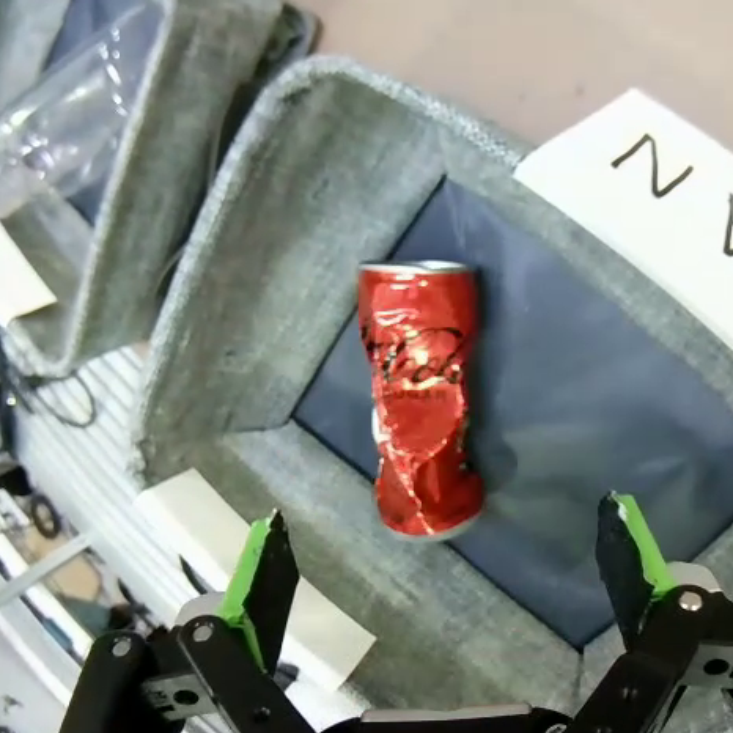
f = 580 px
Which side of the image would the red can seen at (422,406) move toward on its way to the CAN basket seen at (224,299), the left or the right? left
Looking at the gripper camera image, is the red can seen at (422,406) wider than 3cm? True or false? True.
